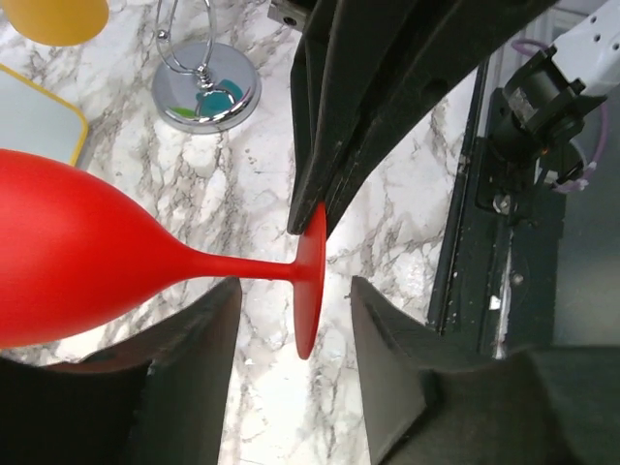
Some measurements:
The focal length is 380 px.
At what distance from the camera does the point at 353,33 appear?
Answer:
10.8 centimeters.
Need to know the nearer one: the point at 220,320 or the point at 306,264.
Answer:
The point at 220,320.
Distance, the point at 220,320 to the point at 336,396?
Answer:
33.1 centimeters.
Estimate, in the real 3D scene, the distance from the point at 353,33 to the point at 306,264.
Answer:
8.6 centimeters.
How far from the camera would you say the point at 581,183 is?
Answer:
49.8 centimeters.
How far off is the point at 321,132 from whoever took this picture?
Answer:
13.2 centimeters.
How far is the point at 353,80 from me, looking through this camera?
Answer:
11.9 centimeters.
